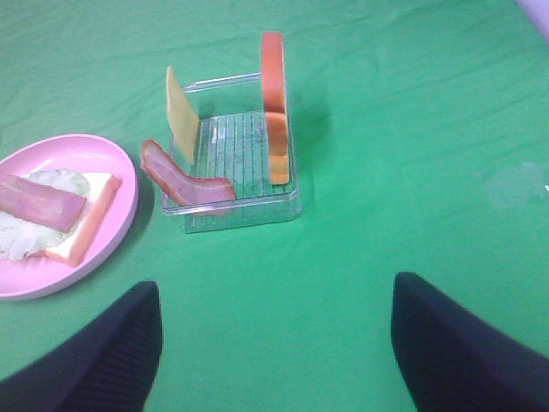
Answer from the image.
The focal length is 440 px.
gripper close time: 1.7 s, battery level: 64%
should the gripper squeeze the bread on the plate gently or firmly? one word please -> gently
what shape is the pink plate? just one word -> round
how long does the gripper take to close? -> 1.7 seconds
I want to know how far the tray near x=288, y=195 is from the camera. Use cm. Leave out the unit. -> 41.0
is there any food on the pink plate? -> yes, there's food on the pink plate.
